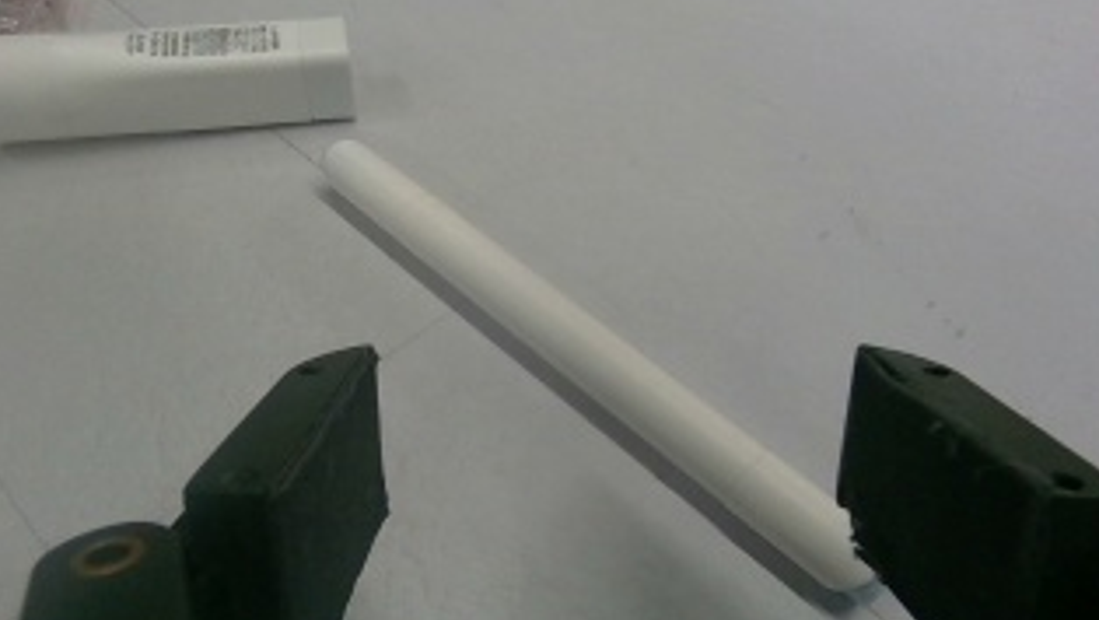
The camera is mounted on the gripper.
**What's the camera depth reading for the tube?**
Estimated at 176 mm.

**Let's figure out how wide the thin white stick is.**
About 12 mm, judging by the image.

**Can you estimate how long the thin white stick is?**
around 143 mm

